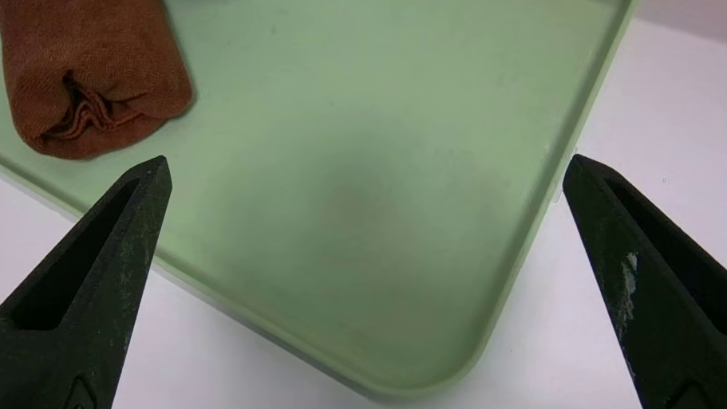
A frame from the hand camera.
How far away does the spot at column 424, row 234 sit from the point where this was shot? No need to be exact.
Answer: 0.23 metres
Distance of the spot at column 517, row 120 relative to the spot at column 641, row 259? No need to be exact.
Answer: 0.17 metres
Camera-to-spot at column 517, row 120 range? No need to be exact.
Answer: 0.25 metres
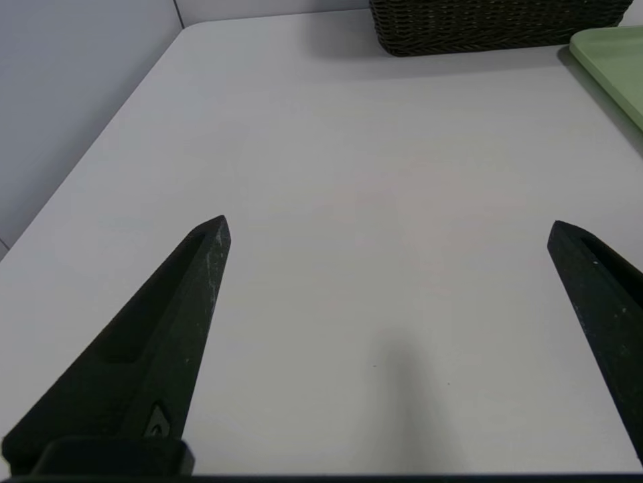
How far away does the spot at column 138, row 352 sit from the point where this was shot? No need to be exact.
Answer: 0.08 metres
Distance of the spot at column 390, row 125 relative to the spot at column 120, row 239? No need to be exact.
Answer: 0.21 metres
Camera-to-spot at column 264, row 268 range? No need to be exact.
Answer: 0.24 metres
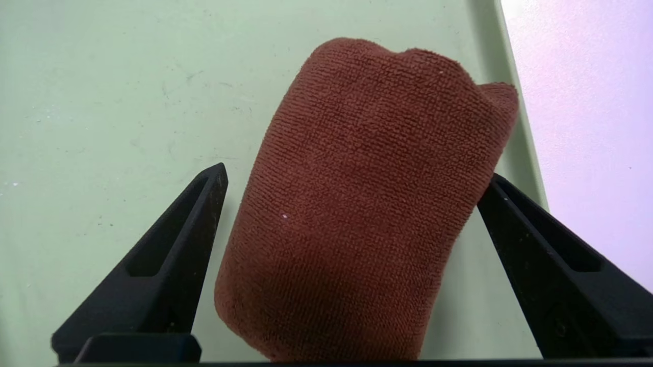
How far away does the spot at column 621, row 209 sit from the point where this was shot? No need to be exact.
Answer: 0.15 metres
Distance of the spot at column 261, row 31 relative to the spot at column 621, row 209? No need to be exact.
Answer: 0.18 metres
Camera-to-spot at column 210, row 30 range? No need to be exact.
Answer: 0.15 metres
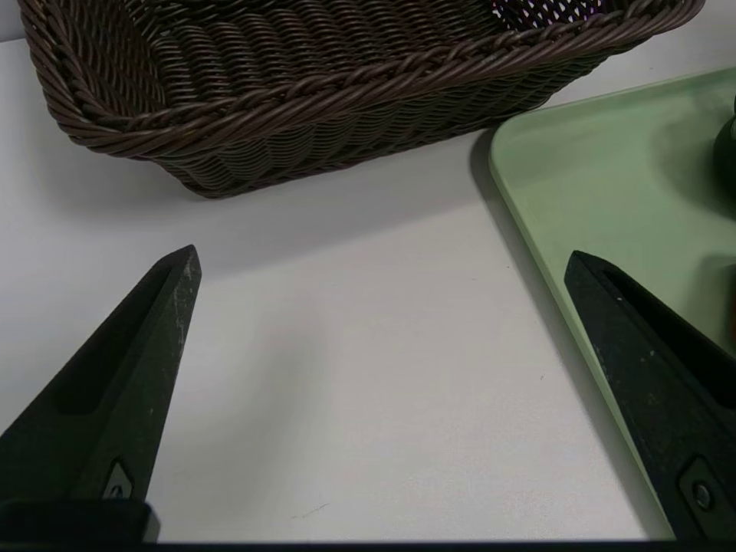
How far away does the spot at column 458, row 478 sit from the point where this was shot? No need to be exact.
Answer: 0.23 metres
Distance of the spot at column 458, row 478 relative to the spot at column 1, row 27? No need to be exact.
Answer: 0.40 metres
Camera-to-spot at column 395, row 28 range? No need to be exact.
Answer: 0.33 metres
